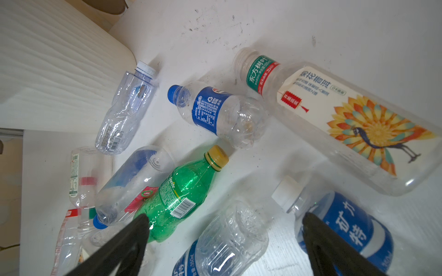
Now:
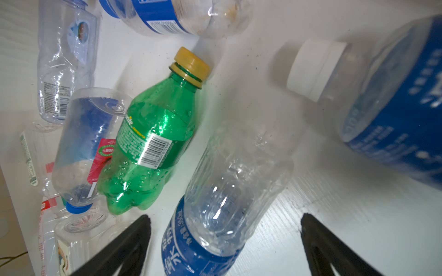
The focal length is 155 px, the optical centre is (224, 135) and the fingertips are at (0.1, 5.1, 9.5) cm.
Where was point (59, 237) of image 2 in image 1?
[84, 247]
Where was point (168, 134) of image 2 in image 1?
[194, 199]
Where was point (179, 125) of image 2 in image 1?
[202, 192]
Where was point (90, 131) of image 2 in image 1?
[139, 177]
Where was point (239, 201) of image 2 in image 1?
[232, 261]
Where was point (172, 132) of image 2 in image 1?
[197, 197]
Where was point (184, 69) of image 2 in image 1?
[212, 159]
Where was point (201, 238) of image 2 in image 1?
out of view
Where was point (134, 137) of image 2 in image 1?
[173, 197]
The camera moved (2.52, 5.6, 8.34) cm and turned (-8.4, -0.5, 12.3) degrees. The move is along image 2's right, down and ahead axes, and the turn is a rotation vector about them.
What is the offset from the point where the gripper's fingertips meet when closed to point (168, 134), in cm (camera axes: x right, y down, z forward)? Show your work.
Same point in image 1: (194, 199)
Lens distortion: small, but non-square pixels can throw off triangulation
Depth: about 13.4 cm
Right of the camera = (x - centre x) * depth / focal length = (168 - 224) * 13.4 / 155 = -4.8 cm
Down from the camera = (y - centre y) * depth / focal length = (134 - 135) * 13.4 / 155 = -0.1 cm
Offset = (right, down, depth) - fingertips = (-4.8, -0.1, 13.4) - (0.1, 5.1, 9.5) = (-4.9, -5.2, 3.9) cm
Is that point where the fingertips would close? no
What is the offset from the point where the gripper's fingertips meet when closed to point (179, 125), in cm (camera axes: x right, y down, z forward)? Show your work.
Same point in image 1: (202, 192)
Lens distortion: small, but non-square pixels can throw off triangulation
Depth: about 13.8 cm
Right of the camera = (x - centre x) * depth / focal length = (179 - 224) * 13.8 / 155 = -4.0 cm
Down from the camera = (y - centre y) * depth / focal length = (125 - 135) * 13.8 / 155 = -0.9 cm
Offset = (right, down, depth) - fingertips = (-4.0, -0.9, 13.8) - (0.1, 5.1, 9.5) = (-4.1, -6.0, 4.3) cm
Is that point where the fingertips would close? no
